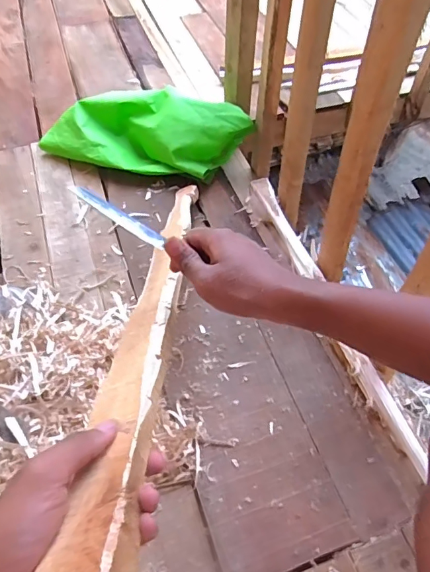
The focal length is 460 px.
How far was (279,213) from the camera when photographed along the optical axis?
3.178ft

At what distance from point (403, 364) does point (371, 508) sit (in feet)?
1.256

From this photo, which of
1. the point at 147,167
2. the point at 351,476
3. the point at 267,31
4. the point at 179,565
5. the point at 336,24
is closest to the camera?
the point at 179,565

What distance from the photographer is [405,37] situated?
59.2cm

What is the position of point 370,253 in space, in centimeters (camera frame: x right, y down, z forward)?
(50.4, -10.6, 148.2)

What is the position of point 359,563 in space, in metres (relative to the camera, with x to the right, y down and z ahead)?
(0.193, 0.372, 0.611)

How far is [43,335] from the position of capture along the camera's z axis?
2.564ft

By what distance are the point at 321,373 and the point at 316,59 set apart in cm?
57.3

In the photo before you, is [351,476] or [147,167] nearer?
[351,476]

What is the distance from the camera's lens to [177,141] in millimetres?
1052

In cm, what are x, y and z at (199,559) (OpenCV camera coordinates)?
(-2.1, 37.1, 61.9)

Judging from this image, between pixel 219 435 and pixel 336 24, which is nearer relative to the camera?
pixel 219 435

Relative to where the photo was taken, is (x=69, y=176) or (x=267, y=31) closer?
(x=267, y=31)

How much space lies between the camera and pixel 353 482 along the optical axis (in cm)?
67.4

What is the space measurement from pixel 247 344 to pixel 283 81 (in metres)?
0.556

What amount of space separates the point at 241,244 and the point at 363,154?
39.4cm

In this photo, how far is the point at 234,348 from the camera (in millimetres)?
809

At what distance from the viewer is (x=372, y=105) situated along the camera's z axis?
26.43 inches

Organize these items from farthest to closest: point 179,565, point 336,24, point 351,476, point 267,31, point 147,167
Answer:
point 336,24 → point 147,167 → point 267,31 → point 351,476 → point 179,565

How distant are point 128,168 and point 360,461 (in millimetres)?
818

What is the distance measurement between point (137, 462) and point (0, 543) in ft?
0.284

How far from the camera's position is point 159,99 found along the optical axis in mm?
1147

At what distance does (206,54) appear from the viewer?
1502mm
